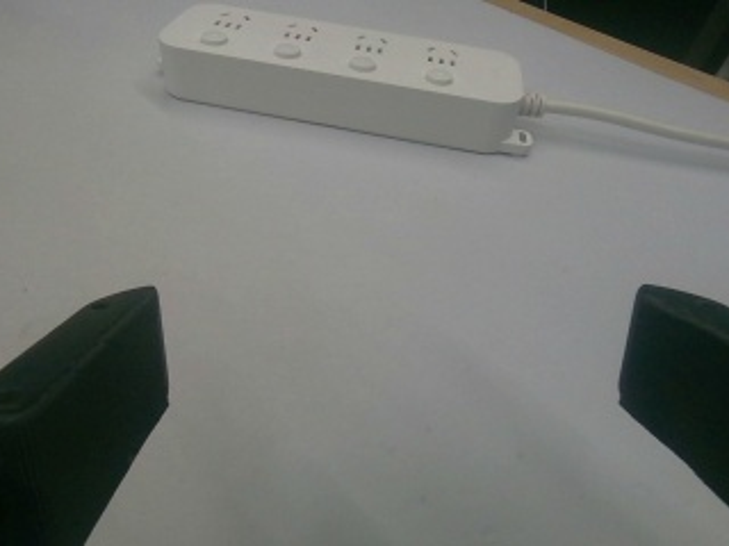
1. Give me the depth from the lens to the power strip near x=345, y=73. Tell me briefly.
Around 25.9cm.
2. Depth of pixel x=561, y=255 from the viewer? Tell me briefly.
Maybe 23.3cm.
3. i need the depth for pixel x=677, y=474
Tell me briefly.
Roughly 16.6cm.
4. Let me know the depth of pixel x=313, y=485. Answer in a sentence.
It's 14.5cm away.
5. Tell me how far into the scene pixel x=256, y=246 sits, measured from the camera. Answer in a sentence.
That's 21.0cm.
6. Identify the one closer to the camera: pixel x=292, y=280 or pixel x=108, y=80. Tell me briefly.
Looks like pixel x=292, y=280.
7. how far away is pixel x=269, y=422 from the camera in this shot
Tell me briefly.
Maybe 15.7cm.
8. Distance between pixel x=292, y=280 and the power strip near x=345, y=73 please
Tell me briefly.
Around 12.5cm, point to point.
